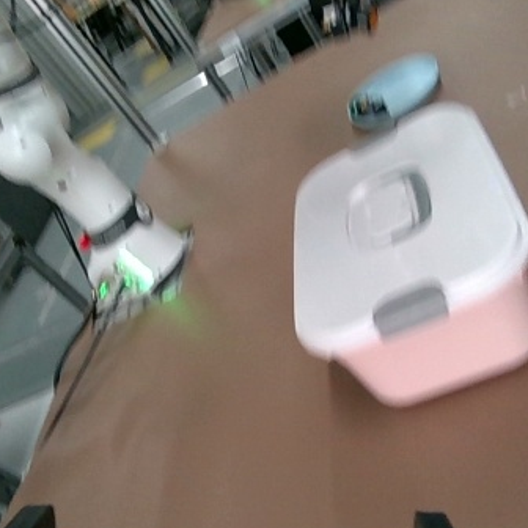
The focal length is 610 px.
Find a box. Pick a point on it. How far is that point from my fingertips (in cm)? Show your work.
Where the fingertips would meet: pixel (240, 524), depth: about 16.4 cm
Box: pixel (417, 253), depth: about 58.3 cm
Forward = object depth - fingertip depth = 58.3 - 16.4 = 41.9 cm
Right of the fingertips: about 14.2 cm
Down from the fingertips: about -10.7 cm
Straight-line distance = sqrt(forward^2 + right^2 + down^2) = sqrt(41.9^2 + 14.2^2 + (-10.7)^2) = 45.5 cm
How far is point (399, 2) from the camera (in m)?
1.483
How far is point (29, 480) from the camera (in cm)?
98.7
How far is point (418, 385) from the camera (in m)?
0.631
